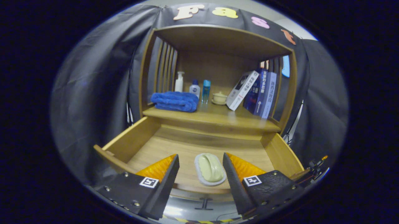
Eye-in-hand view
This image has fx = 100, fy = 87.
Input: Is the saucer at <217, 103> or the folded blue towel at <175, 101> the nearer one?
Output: The folded blue towel.
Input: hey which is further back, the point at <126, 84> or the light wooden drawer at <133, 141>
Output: The point at <126, 84>.
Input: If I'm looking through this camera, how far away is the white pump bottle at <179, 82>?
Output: Roughly 54cm.
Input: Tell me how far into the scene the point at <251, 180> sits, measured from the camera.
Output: Roughly 6cm.
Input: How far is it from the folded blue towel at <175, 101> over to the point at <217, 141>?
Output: Roughly 24cm.
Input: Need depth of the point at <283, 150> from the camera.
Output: Roughly 23cm.
